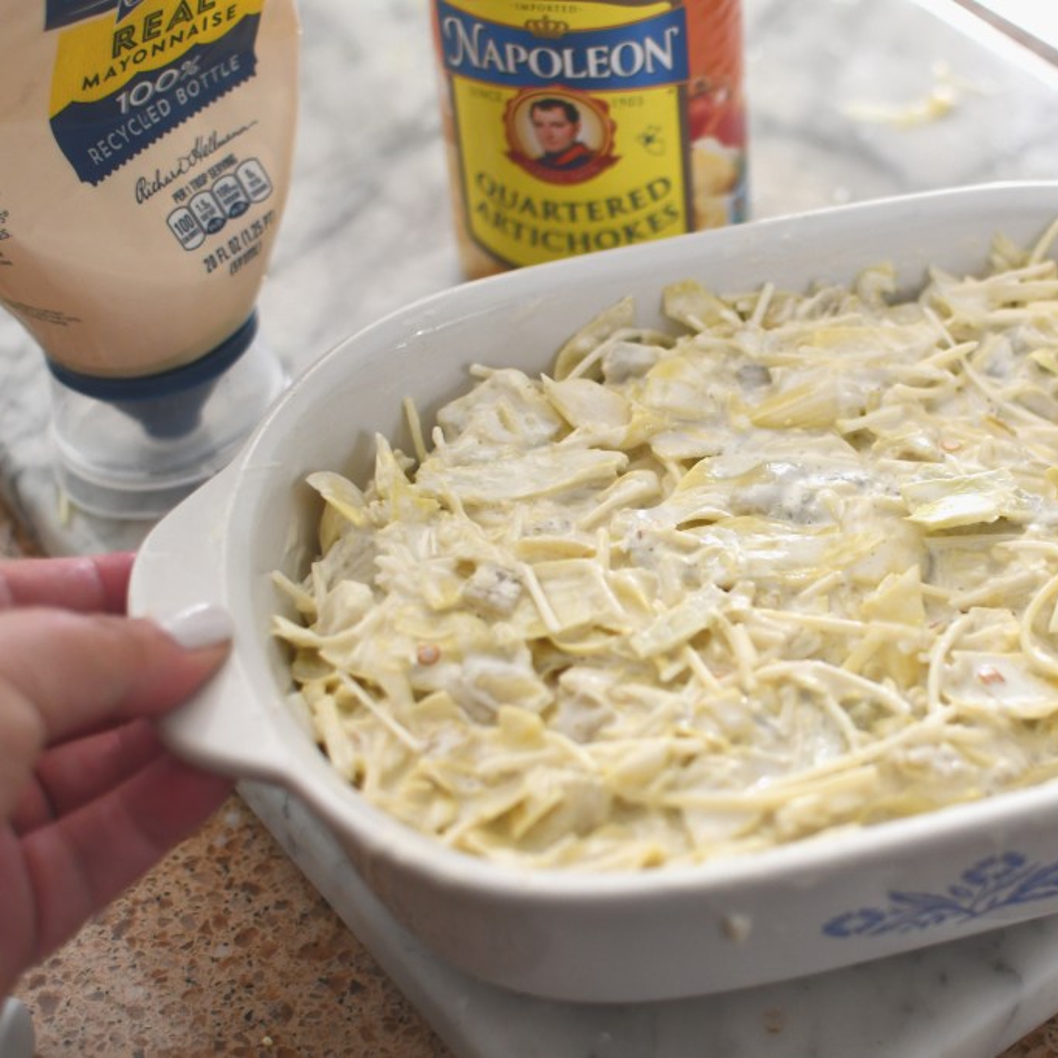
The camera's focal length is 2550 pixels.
The range from the camera to the casserole dish handle at [197, 584] is 24.0 in.
The range from the camera to the white casserole dish is 22.0 in.
From the lens, the spot at pixel [894, 592] is about 25.6 in away.
From the viewpoint of this photo, the spot at pixel [781, 566] is 26.1 in away.
The spot at pixel [64, 453] lies at roughly 30.1 in from the camera.
